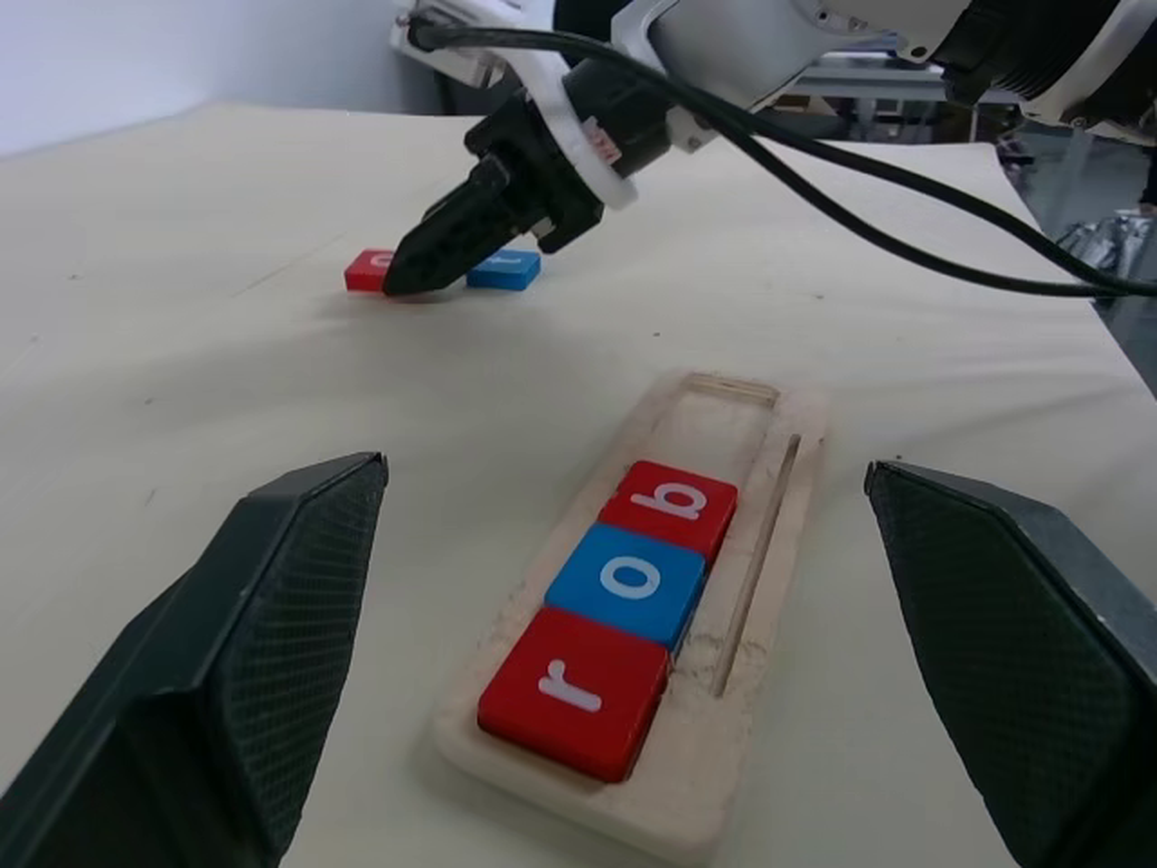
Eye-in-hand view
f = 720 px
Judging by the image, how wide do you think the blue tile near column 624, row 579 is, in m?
0.034 metres.

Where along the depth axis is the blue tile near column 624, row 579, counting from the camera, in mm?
178 millimetres.

